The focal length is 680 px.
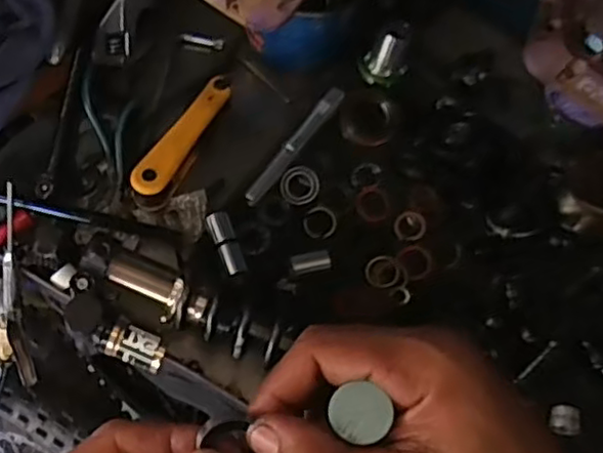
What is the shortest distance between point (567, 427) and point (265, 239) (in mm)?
274

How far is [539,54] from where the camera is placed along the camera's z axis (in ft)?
1.154

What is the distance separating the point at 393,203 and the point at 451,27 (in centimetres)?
17.8

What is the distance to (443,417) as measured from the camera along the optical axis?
24.5cm

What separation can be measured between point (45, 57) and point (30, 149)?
7.3 cm

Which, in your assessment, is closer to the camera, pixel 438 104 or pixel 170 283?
pixel 170 283

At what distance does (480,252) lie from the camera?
0.607m

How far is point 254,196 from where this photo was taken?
0.591m

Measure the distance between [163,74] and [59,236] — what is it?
0.192 metres

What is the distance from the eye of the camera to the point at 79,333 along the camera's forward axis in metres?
0.481

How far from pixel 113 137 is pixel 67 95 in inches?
1.98

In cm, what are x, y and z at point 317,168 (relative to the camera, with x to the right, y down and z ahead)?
(1.0, -5.0, 62.1)

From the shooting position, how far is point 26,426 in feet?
2.227

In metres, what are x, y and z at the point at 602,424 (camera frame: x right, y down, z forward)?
(0.224, 0.154, 0.566)

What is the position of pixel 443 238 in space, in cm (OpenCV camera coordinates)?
(11.4, 1.2, 61.2)

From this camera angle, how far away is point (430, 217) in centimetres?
61.6

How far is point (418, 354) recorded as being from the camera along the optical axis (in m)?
0.253

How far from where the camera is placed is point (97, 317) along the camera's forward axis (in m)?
0.483
